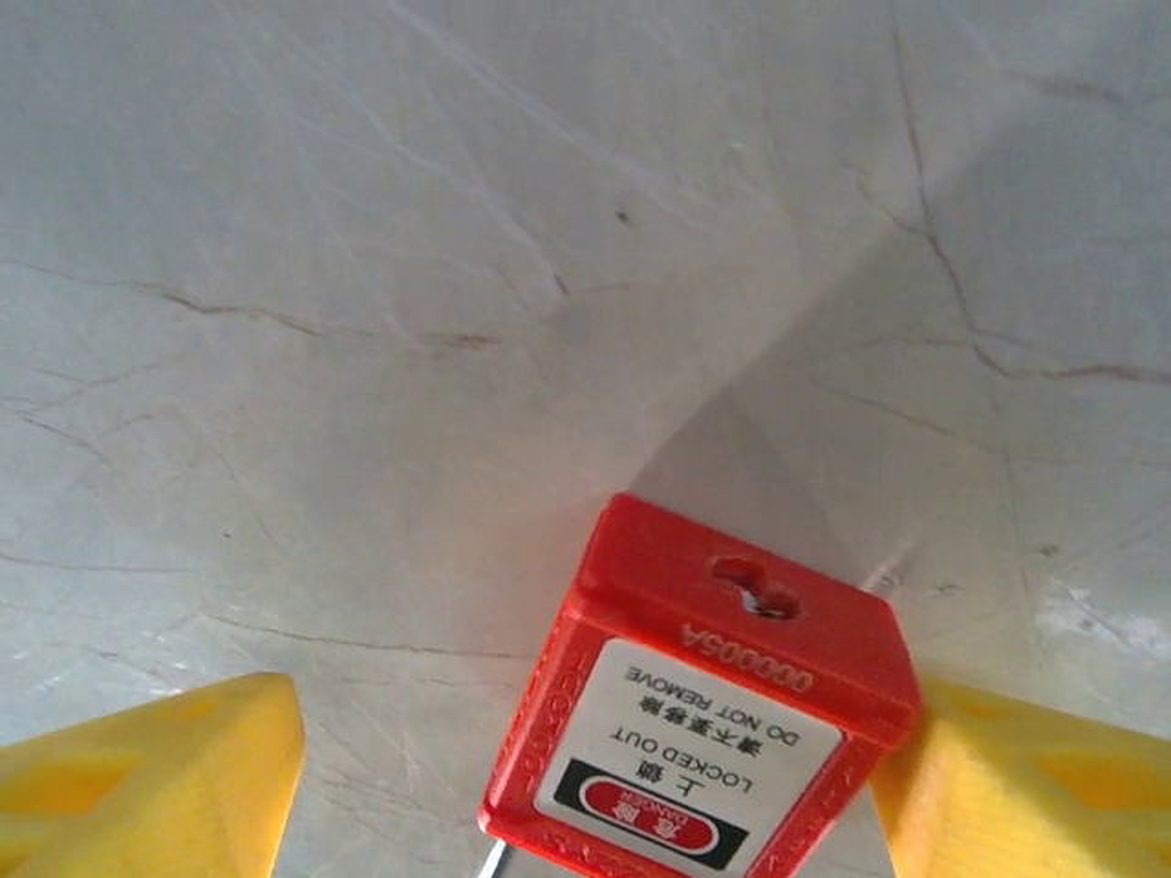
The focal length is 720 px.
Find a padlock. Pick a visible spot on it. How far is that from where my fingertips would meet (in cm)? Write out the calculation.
Where the fingertips would meet: pixel (581, 713), depth: about 9.3 cm
Padlock: pixel (705, 734), depth: about 7.7 cm
Forward = object depth - fingertip depth = 7.7 - 9.3 = -1.6 cm
Right of the fingertips: about 1.3 cm
Down from the fingertips: about -0.4 cm
Distance = sqrt(forward^2 + right^2 + down^2) = sqrt((-1.6)^2 + 1.3^2 + (-0.4)^2) = 2.1 cm
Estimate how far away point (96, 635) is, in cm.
12.6
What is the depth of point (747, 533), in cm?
9.2
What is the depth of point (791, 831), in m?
0.081
